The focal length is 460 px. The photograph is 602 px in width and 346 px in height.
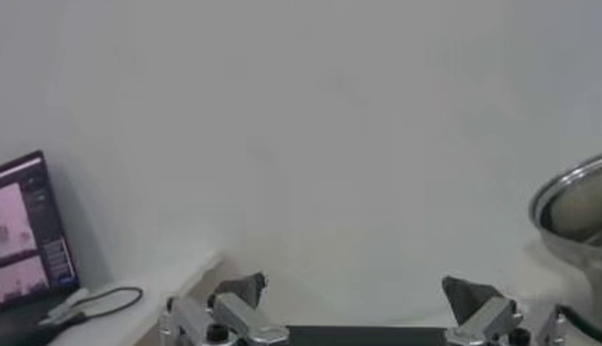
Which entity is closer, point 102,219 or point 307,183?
point 307,183

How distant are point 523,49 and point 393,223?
0.317 meters

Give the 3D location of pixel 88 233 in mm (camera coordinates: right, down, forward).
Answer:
(-371, 106, 835)

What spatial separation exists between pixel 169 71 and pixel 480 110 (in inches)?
19.24

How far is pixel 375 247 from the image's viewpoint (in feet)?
2.366

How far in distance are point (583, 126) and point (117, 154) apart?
2.400 feet

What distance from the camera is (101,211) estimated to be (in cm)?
82.2

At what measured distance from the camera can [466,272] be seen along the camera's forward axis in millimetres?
694

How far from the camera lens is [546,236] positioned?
1.066 feet

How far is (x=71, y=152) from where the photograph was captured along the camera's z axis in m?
0.817

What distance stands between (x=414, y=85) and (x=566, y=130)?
8.91 inches

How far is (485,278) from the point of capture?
68.9cm

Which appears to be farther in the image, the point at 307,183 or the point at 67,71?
the point at 67,71

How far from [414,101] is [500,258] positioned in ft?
0.900

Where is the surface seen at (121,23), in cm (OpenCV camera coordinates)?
(-28.7, -24.1, 76.0)

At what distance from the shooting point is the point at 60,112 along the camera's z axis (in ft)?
2.656

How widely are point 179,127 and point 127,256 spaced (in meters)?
0.249

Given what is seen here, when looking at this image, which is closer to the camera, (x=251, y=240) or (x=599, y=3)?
(x=599, y=3)

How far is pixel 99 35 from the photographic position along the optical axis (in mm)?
772

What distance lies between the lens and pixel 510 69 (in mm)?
632

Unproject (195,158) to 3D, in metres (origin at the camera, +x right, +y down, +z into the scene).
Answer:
(-0.170, -0.024, 0.766)
